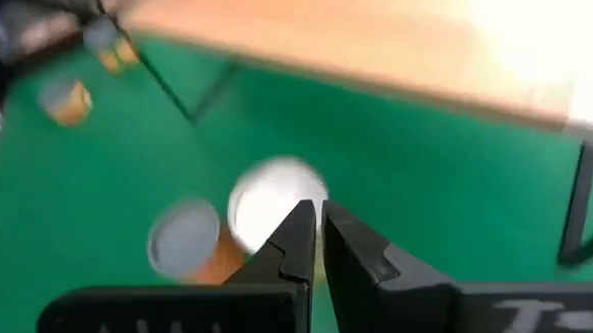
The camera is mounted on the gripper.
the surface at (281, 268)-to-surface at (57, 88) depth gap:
0.53 metres
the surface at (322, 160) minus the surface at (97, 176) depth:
-0.08 metres
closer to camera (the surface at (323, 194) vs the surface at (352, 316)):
the surface at (352, 316)
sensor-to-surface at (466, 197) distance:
0.29 metres
